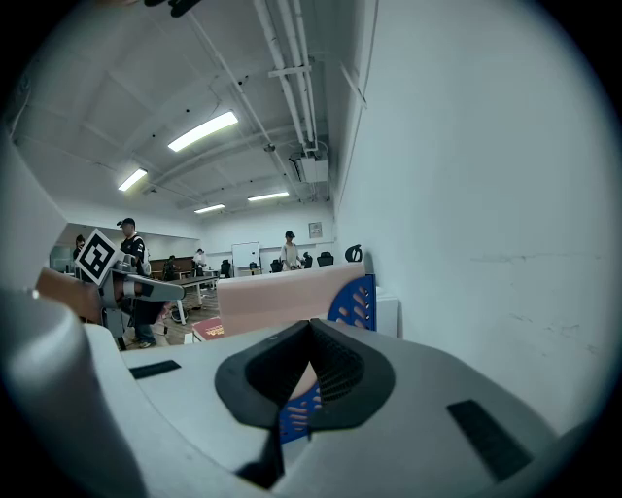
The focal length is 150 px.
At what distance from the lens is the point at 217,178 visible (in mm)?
3759

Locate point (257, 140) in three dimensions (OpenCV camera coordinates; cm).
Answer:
(-111.4, -226.0, 261.7)

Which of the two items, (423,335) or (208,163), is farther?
(208,163)

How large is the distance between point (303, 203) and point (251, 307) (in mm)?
5528

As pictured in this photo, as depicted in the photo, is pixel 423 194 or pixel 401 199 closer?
pixel 423 194

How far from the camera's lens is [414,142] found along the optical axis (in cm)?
43.6

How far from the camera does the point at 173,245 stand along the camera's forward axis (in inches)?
178.58

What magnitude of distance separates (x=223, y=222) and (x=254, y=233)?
1.503m

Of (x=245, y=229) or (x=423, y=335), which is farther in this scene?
(x=245, y=229)

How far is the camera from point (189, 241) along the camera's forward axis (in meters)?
5.134

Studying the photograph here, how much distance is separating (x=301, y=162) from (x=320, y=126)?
2.642 ft

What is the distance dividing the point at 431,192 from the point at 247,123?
3.278m

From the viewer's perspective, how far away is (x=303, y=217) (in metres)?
5.450

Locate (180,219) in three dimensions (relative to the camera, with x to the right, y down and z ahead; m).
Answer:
(-5.172, -1.112, 4.703)

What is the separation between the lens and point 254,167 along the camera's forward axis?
11.786 feet

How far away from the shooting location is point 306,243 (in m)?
5.445

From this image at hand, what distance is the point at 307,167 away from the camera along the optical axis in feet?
9.455
